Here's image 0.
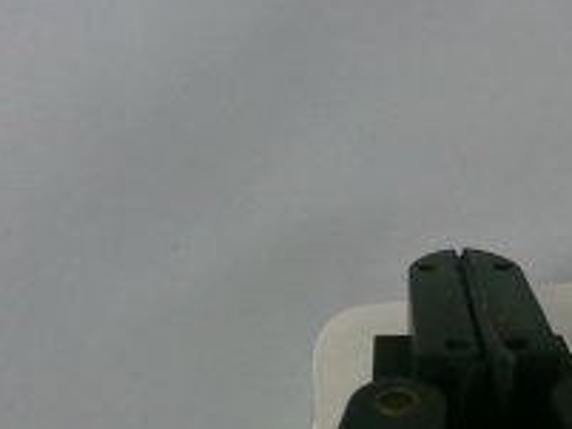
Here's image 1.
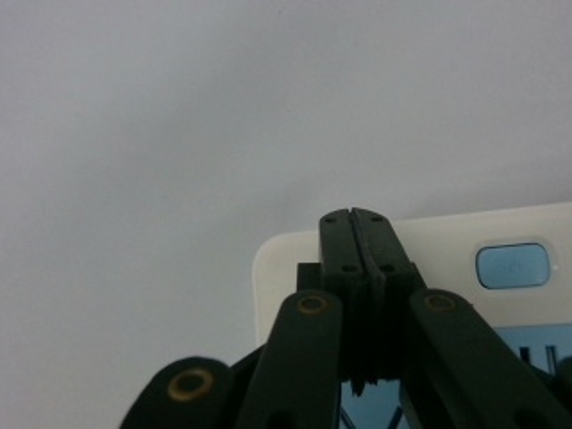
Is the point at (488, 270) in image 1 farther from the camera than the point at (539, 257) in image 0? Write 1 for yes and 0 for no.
0
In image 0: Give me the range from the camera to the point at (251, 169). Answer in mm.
174 mm
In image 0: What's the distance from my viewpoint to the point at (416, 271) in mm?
101 mm
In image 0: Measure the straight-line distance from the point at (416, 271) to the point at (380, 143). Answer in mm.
67 mm
